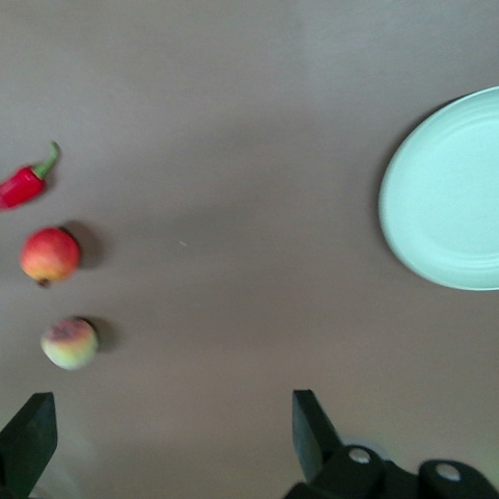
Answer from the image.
Work out how the tool tip must move in its own frame to touch the red fruit.
[a] left: 18.9 cm, up: 1.1 cm, forward: 38.8 cm
[b] right: 18.9 cm, up: 1.1 cm, forward: 38.8 cm
a
Could you tell me the side and height adjustment to line the gripper up with the green plate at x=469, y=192?
[a] left: 31.3 cm, up: 9.2 cm
[b] left: 31.3 cm, down: 9.2 cm
[c] right: 31.3 cm, up: 9.2 cm
[d] right: 31.3 cm, down: 9.2 cm
c
The green plate: how far in front of the fingers, along the direction the hand points?
[a] 29.1 cm
[b] 70.0 cm
[c] 45.1 cm
a
